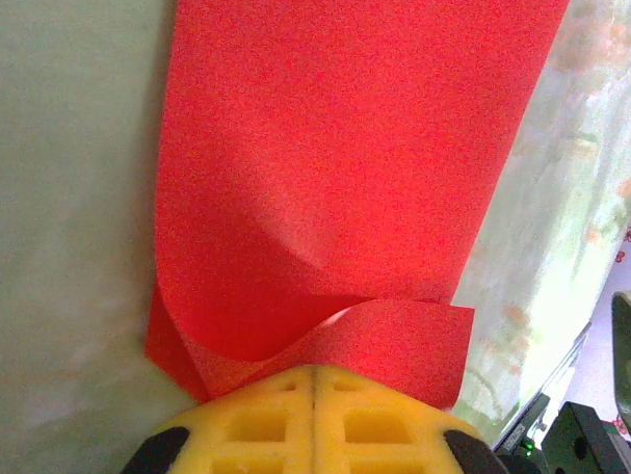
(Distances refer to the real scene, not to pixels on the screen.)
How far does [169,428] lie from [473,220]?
99 millimetres

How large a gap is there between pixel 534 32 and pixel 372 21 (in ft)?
0.230

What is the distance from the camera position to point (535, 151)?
0.510 feet

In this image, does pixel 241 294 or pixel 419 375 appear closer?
pixel 241 294

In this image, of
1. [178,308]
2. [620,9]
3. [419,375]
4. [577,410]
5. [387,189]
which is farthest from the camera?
[620,9]

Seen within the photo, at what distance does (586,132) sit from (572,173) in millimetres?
20

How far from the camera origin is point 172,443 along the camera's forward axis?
0.060 metres

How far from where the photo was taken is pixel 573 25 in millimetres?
139

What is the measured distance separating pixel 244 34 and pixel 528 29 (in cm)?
9.2

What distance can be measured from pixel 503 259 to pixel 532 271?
0.060m

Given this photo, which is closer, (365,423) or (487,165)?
(365,423)

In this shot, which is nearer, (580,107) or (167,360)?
(167,360)

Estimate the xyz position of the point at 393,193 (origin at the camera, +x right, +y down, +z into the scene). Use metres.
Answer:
(0.017, -0.009, 0.090)

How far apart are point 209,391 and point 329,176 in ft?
0.144

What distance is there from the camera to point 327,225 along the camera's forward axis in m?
0.078

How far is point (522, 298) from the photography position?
0.223 m

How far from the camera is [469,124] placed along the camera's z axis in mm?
103

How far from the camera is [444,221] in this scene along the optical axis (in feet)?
0.363

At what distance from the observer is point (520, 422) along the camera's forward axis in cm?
36.9

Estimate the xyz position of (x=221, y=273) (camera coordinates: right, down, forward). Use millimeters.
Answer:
(-15, 6, 65)

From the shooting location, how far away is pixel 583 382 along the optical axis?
0.604 m

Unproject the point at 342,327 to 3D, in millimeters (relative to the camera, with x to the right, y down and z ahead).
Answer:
(6, 20, 91)

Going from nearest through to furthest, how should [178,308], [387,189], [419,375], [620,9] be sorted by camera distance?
[178,308]
[387,189]
[419,375]
[620,9]
